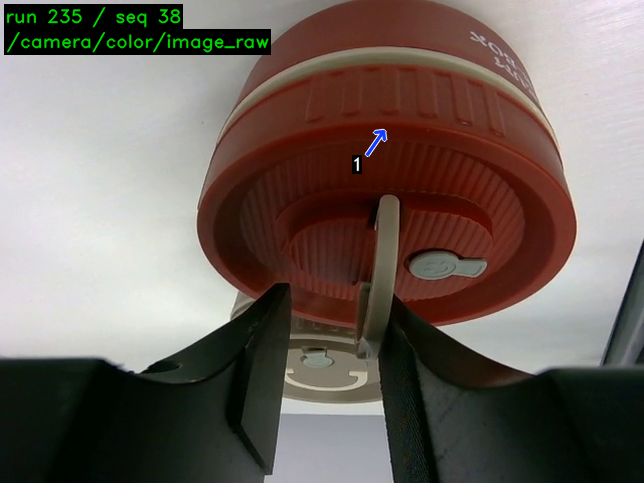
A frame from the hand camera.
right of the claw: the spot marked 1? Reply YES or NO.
YES
